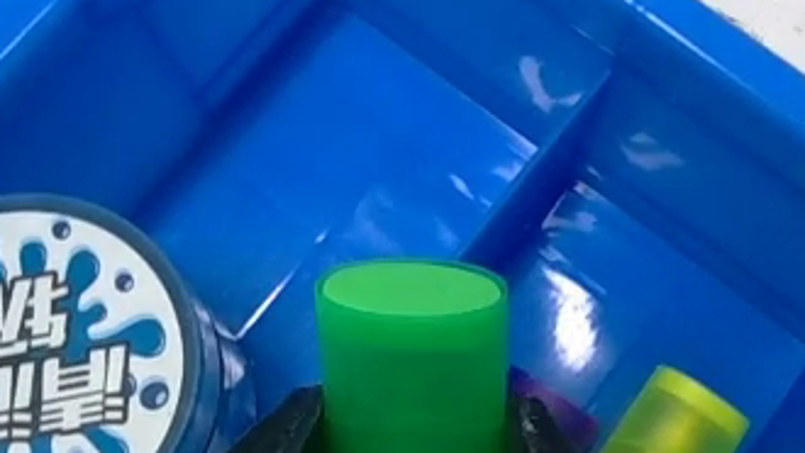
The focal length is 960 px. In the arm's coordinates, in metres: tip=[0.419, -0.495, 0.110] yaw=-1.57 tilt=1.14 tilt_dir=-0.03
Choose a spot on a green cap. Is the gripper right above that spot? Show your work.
Green cap: pixel (413, 330)
Spot straight below the gripper: (418, 416)
Error right in the picture ≈ -0.002 m
Error up in the picture ≈ 0.008 m
Picture right, in the arm's axes = (cos(yaw), sin(yaw)) = (cos(-1.57), sin(-1.57)) = (0.001, -1.000)
Picture up, in the arm's axes = (-sin(yaw), cos(yaw)) = (1.000, 0.001)
Move = error right × picture right + error up × picture up = -0.002 × (0.001, -1.000) + 0.008 × (1.000, 0.001) = (0.008, 0.002) m
Goal = tip + move = (0.419, -0.495) + (0.008, 0.002) = (0.427, -0.493) m
Length of the move = √(0.008² + 0.002²) = 0.008 m
Lined up (within 0.02 m)? 0.008 < 0.02, so yes
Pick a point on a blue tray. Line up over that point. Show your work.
Blue tray: pixel (315, 42)
Spot straight below the gripper: (418, 416)
Error right in the picture ≈ -0.027 m
Error up in the picture ≈ 0.111 m
Picture right, in the arm's axes = (cos(yaw), sin(yaw)) = (cos(-1.57), sin(-1.57)) = (0.001, -1.000)
Picture up, in the arm's axes = (-sin(yaw), cos(yaw)) = (1.000, 0.001)
Move = error right × picture right + error up × picture up = -0.027 × (0.001, -1.000) + 0.111 × (1.000, 0.001) = (0.111, 0.027) m
Goal = tip + move = (0.419, -0.495) + (0.111, 0.027) = (0.530, -0.468) m
Length of the move = √(0.111² + 0.027²) = 0.114 m
Lined up already (within 0.02 m)? 0.114 ≥ 0.02, so no
